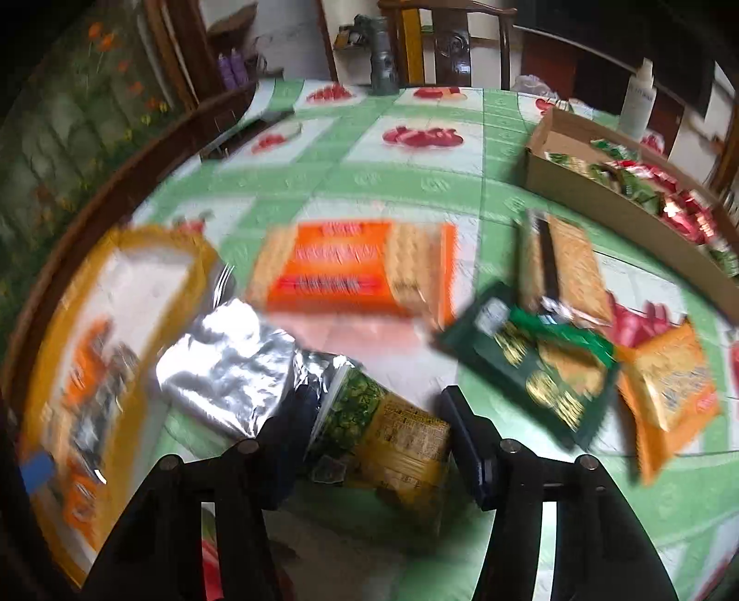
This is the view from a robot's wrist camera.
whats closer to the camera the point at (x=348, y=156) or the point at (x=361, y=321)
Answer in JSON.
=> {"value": "point at (x=361, y=321)"}
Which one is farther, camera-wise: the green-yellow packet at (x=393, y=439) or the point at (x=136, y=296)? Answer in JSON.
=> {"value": "point at (x=136, y=296)"}
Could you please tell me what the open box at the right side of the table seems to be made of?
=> Cardboard
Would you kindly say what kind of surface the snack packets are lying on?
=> A table with a patterned tablecloth
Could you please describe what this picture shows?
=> A black two-fingered gripper is at a green and yellow packet on a table with other wrapped snacks, a yellow-rimmed tray and an open box of shiny wrapped items.
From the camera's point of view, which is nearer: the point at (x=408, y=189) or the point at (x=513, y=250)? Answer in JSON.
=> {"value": "point at (x=513, y=250)"}
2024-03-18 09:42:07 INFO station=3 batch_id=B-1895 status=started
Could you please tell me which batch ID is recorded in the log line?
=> The batch ID recorded is B-1895.
